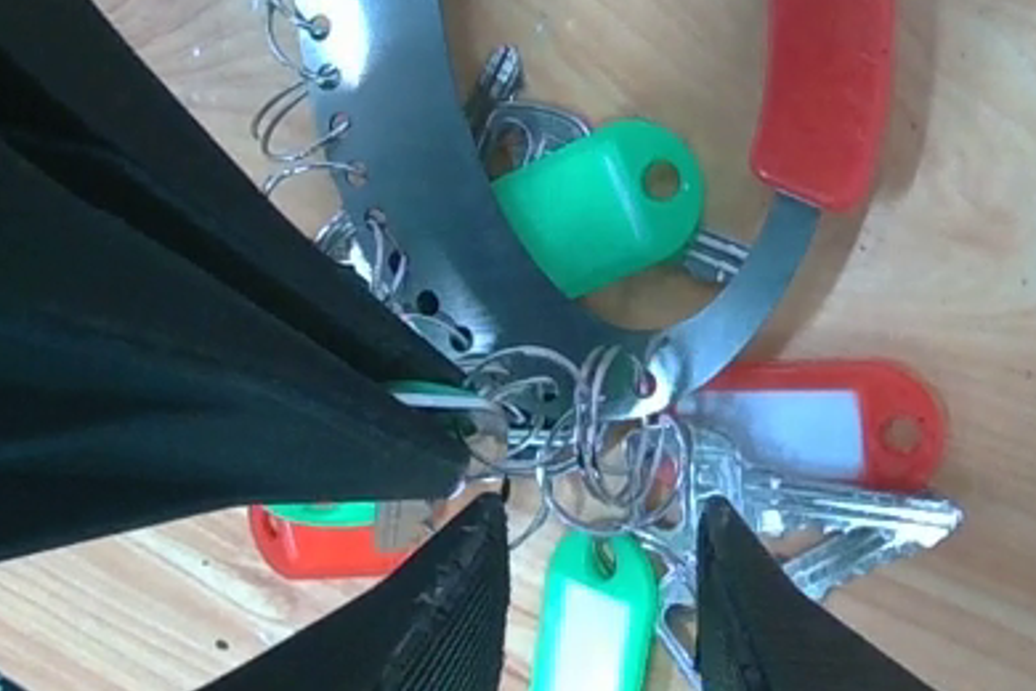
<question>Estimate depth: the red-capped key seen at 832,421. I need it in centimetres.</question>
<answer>The red-capped key seen at 832,421 sits about 17.3 centimetres away.</answer>
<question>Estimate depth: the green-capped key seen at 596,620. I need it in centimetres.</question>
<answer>The green-capped key seen at 596,620 sits about 18.9 centimetres away.</answer>
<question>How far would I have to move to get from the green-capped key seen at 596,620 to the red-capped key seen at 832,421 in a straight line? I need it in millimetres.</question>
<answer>Estimated: 52 millimetres.</answer>
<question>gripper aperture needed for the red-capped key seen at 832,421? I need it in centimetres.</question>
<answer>Somewhere near 1.7 centimetres.</answer>
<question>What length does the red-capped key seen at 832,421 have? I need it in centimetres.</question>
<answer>Maybe 3.9 centimetres.</answer>
